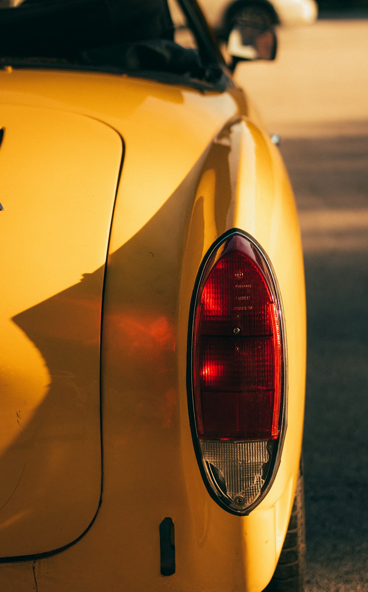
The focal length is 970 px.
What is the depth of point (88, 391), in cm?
104.4
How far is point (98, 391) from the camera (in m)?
1.045
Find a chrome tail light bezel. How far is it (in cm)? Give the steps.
Position in the image: (191, 403)
Endpoints: (232, 231), (241, 515)
Size in pixels = sqrt((241 - 232)^2 + (515 - 231)^2) = 284 px
Actual size: about 31.1 cm
Distance from the camera = focal length * actual size / size in pixels = 970 * 31.1 / 284 = 106.2 cm
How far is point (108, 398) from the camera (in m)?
1.047
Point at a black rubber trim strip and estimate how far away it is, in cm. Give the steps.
Position in the image: (167, 547)
Endpoints: (167, 517), (167, 575)
Size in pixels = 575 - 517 = 58 px
Actual size: about 6.4 cm
Distance from the camera = focal length * actual size / size in pixels = 970 * 6.4 / 58 = 107.0 cm
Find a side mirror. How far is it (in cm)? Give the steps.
Position in the image: (251, 43)
Endpoints: (227, 43), (276, 43)
Size in pixels = 276 - 227 = 49 px
Actual size: about 10.8 cm
Distance from the camera = focal length * actual size / size in pixels = 970 * 10.8 / 49 = 213.8 cm
